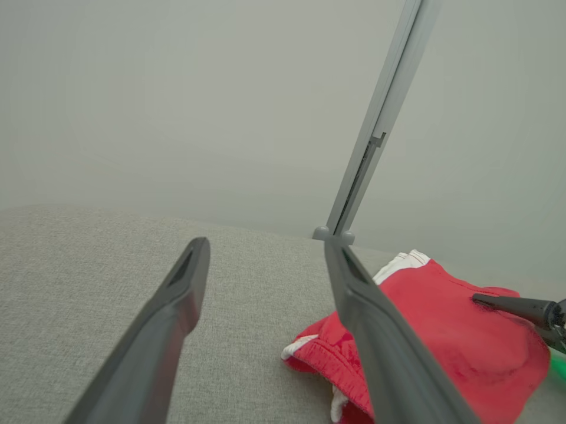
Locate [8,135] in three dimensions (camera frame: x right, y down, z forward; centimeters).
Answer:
(-62.2, -17.5, 61.9)

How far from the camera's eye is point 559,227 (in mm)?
816

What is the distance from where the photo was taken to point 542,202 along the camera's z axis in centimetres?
78.0

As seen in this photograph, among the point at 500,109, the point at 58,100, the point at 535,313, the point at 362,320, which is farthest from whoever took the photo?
the point at 500,109

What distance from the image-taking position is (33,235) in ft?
0.972

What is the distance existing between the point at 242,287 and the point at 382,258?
0.235 m

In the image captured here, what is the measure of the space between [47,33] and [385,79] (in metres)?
0.688

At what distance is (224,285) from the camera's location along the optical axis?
27.9 cm

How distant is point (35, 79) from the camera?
57.6 centimetres

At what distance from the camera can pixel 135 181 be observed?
0.690 m

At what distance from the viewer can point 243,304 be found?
10.27 inches

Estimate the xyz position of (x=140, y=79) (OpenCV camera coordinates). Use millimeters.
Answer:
(-296, -275, 595)

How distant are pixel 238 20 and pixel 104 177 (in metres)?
0.462

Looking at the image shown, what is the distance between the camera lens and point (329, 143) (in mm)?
684

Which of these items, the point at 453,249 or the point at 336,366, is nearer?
the point at 336,366

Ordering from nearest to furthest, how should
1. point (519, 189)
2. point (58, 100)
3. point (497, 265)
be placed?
point (58, 100) → point (519, 189) → point (497, 265)

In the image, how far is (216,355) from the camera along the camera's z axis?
0.678ft

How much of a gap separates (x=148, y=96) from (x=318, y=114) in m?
0.368

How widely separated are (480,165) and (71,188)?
101.2cm

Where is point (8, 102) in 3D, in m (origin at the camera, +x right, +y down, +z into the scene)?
(-0.592, -0.238, 0.590)

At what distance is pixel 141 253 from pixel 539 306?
39.7 cm

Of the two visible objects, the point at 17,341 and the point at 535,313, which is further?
the point at 535,313
